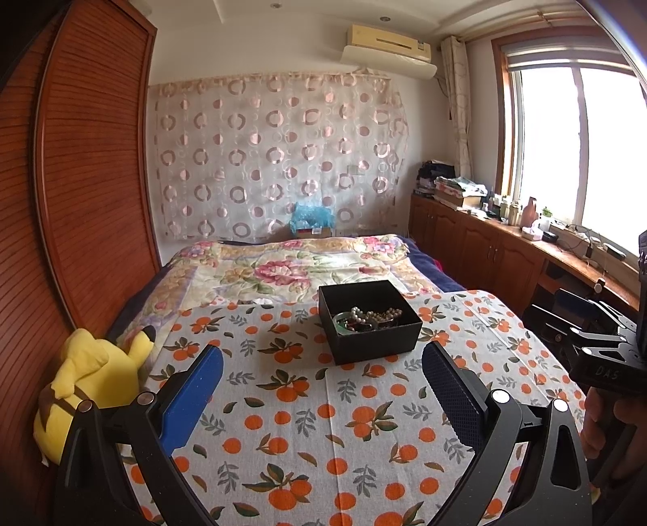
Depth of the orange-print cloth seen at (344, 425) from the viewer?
24.8 centimetres

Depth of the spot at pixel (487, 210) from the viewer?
156.1 centimetres

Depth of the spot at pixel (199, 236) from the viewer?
203.4 centimetres

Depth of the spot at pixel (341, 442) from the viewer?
22.9 centimetres

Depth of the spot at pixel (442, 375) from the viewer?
8.3 centimetres

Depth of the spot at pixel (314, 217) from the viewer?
212.2 centimetres

